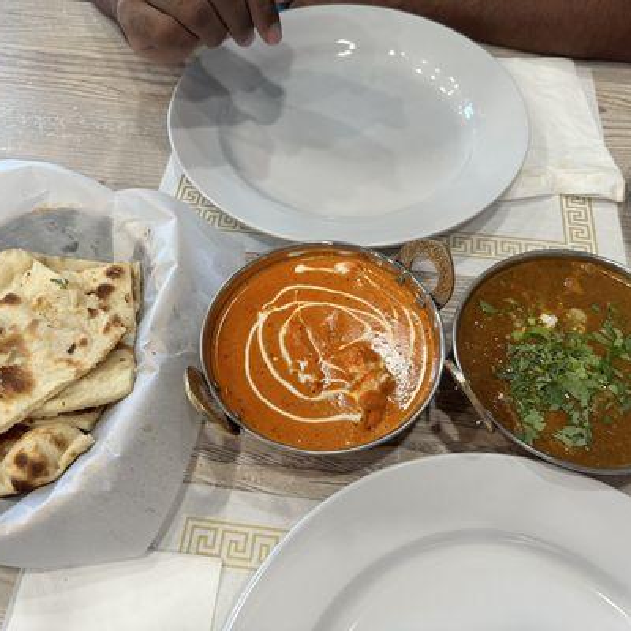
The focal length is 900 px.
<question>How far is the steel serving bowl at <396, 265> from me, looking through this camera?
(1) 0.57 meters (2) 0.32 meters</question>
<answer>(1) 0.57 meters</answer>
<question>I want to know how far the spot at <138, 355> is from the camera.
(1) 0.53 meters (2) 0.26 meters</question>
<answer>(1) 0.53 meters</answer>
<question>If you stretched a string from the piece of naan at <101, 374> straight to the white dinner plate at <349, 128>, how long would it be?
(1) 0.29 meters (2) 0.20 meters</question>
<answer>(1) 0.29 meters</answer>
